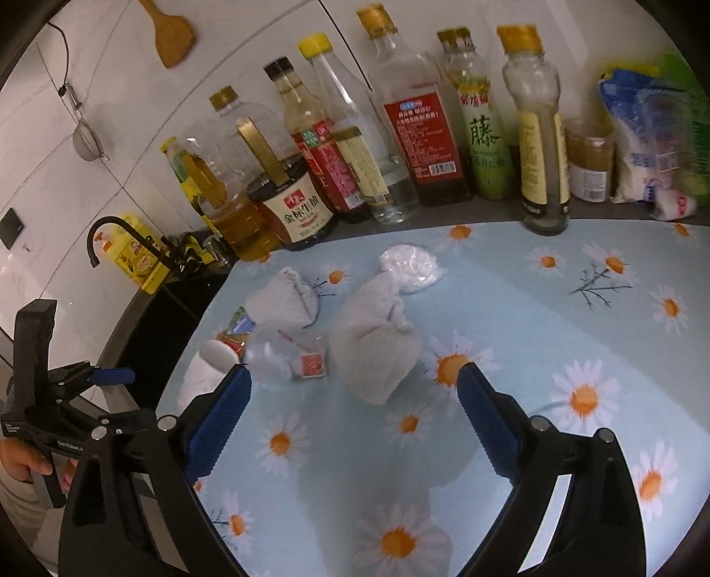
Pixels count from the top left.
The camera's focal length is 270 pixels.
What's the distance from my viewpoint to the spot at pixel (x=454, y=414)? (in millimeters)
I'd estimate 168 millimeters.
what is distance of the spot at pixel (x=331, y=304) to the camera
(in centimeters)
About 29.4 centimeters from the camera.
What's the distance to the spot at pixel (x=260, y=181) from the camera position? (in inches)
Maybe 13.3 inches.
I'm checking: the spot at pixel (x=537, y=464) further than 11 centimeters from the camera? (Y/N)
N.
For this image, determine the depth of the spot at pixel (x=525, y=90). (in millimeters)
Roughly 135 millimeters from the viewpoint.
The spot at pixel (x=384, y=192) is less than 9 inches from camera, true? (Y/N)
N.
